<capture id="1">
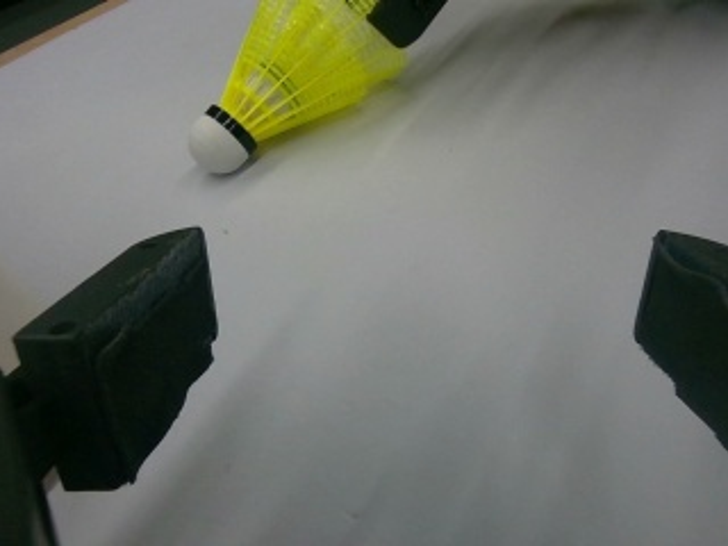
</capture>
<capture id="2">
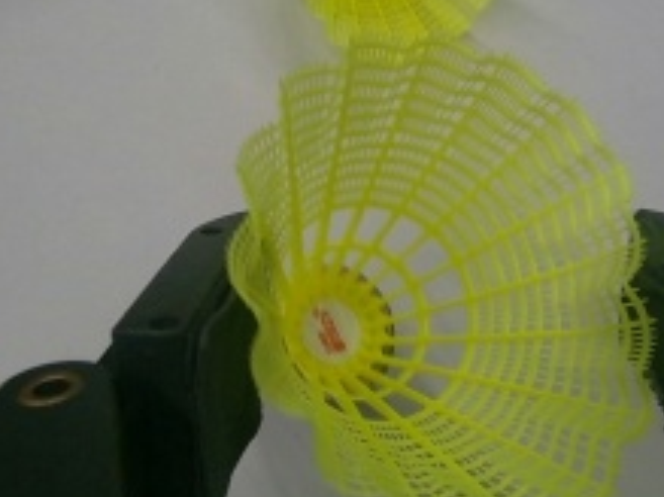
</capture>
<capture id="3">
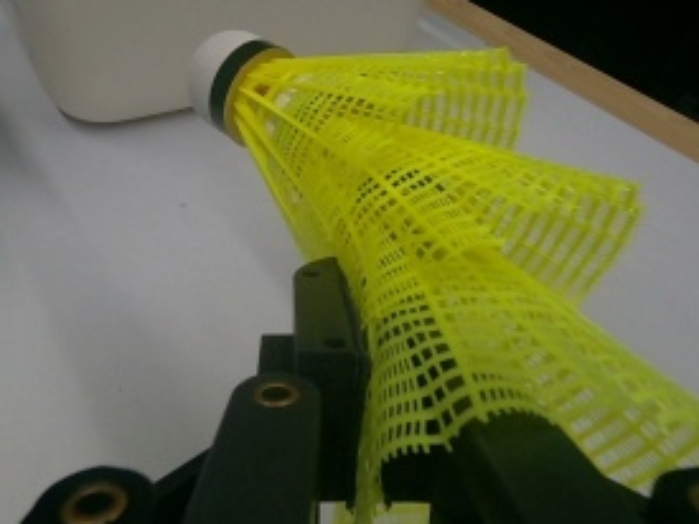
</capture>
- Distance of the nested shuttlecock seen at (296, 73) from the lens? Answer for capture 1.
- About 22.4 centimeters
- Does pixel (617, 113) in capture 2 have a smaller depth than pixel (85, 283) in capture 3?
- Yes
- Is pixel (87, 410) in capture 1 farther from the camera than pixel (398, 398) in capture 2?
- No
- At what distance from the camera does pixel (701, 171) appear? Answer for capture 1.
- About 18.2 centimeters
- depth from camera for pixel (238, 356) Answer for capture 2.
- About 8.3 centimeters
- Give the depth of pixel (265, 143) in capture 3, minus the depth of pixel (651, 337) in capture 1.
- 3.3 centimeters
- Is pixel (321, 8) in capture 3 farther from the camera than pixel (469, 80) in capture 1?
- Yes
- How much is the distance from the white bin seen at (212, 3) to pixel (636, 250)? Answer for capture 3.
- About 24.9 centimeters
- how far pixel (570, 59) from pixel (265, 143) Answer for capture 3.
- About 45.1 centimeters
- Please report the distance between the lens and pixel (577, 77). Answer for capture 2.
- About 19.6 centimeters
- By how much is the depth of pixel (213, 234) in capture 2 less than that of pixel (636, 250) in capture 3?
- 19.3 centimeters
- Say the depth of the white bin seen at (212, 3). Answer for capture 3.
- About 27.9 centimeters
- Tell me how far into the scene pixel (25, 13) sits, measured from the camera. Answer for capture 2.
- About 23.9 centimeters
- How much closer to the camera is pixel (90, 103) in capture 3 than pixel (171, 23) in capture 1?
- 10.4 centimeters
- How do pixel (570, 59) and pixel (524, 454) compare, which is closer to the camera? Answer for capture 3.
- Pixel (524, 454)
